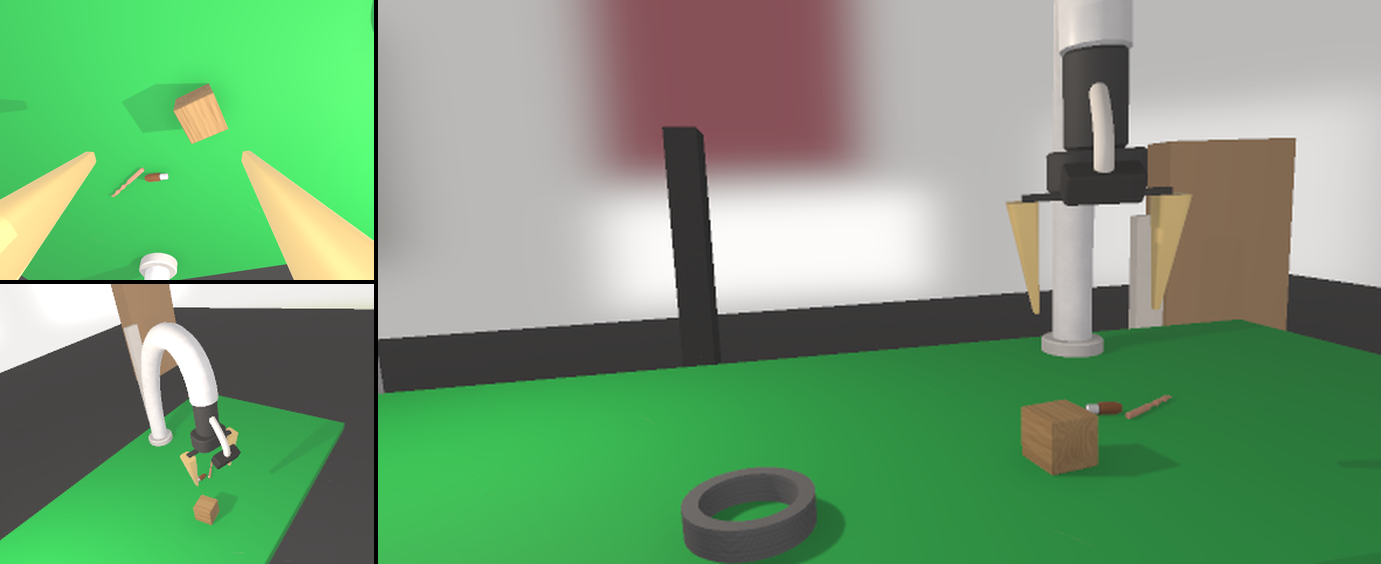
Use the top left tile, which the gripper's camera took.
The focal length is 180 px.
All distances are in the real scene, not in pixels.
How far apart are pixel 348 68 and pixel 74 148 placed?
1.290ft

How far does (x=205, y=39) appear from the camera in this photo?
207 millimetres

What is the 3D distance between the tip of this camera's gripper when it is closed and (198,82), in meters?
0.15

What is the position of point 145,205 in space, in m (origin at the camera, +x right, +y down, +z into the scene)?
(-0.080, 0.126, 0.342)

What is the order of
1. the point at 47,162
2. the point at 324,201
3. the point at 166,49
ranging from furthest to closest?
the point at 324,201 > the point at 47,162 > the point at 166,49

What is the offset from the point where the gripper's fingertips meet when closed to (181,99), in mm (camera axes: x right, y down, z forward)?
(5, -61, 108)

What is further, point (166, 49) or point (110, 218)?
point (110, 218)

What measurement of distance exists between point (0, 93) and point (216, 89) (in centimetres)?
28.7

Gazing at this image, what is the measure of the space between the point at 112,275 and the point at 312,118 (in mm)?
583

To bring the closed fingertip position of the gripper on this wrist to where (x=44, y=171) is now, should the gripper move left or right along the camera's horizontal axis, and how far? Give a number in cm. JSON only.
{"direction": "left", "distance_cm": 22.9}

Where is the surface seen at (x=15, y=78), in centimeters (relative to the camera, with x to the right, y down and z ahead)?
(-21.9, -7.8, 22.9)

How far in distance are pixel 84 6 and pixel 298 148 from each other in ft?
1.10

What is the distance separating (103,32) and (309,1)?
0.23 meters

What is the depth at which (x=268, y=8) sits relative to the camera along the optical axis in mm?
192

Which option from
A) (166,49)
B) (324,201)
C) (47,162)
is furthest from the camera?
(324,201)

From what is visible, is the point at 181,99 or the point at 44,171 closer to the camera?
the point at 181,99

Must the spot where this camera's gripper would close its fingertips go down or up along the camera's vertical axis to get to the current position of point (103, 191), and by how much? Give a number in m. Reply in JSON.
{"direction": "down", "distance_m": 0.083}

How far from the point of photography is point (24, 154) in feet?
0.94

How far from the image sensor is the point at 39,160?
0.29 meters

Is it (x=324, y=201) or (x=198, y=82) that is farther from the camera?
(x=324, y=201)

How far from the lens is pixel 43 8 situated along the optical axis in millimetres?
193

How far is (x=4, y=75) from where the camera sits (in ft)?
0.75

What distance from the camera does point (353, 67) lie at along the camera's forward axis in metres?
0.22

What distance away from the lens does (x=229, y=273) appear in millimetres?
1740

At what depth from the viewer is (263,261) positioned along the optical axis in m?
0.44

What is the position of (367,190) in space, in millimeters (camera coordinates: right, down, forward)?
(323, 89, 320)

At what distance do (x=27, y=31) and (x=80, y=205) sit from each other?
0.29 m
